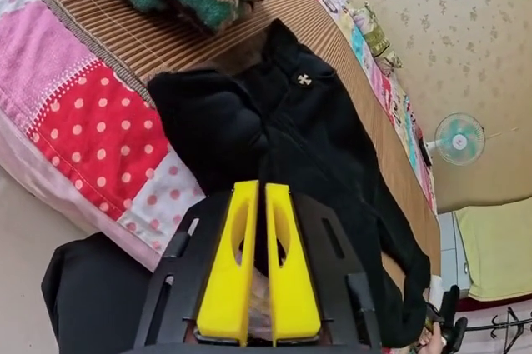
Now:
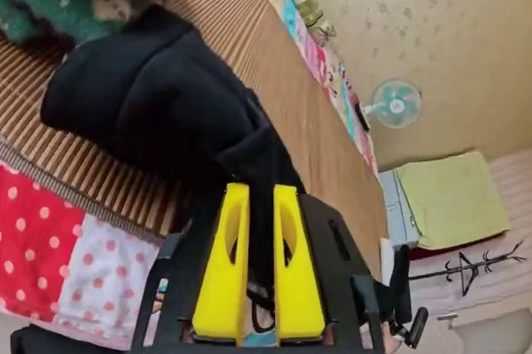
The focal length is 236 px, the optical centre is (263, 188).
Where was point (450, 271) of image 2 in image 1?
[496, 326]
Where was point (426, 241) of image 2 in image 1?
[477, 290]
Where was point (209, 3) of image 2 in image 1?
[286, 21]
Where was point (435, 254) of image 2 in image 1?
[484, 307]
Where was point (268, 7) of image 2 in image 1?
[338, 33]
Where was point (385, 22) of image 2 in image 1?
[449, 57]
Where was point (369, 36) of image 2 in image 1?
[434, 70]
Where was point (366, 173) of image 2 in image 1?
[425, 207]
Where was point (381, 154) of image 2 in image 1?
[442, 194]
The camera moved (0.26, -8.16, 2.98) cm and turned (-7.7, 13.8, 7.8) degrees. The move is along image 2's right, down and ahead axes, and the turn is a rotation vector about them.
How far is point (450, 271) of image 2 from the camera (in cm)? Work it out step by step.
In image 1: (496, 326)
Lens distortion: too large to triangulate
Depth ≈ 180.5 cm
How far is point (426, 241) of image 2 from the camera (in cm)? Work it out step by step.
In image 1: (477, 290)
Lens distortion: too large to triangulate
Depth ≈ 188.4 cm
